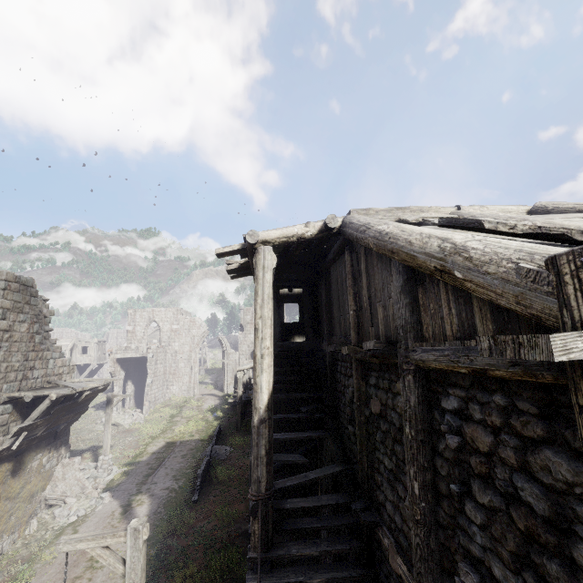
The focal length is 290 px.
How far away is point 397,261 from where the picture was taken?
13.8 ft

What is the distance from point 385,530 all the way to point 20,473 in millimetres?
15966

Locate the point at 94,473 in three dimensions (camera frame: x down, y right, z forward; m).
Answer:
(10.49, -11.39, 16.83)

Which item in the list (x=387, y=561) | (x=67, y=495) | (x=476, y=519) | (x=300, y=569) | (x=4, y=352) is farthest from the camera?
(x=67, y=495)

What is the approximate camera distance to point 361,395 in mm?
5918

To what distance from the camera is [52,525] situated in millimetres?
13258

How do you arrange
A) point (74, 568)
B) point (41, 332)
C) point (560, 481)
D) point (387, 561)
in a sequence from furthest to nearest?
point (41, 332) → point (74, 568) → point (387, 561) → point (560, 481)

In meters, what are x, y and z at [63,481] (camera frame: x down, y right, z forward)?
(9.73, -11.69, 14.93)

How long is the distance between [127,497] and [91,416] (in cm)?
1926

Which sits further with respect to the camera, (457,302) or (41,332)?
(41,332)

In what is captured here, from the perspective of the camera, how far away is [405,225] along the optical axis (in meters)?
4.36

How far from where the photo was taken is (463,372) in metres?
2.86

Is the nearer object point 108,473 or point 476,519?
point 476,519

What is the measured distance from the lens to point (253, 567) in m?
5.37

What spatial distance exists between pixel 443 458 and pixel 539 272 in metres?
2.36

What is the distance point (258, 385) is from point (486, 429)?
4.25m

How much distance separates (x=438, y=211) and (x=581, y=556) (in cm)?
643

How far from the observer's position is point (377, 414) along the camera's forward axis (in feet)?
16.9

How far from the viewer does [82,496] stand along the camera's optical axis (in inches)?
577

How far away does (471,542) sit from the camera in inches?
108

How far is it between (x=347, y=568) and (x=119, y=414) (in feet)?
93.4

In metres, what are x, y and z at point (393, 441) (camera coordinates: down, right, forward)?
(2.34, 1.60, 4.56)

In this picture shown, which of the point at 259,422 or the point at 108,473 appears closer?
the point at 259,422
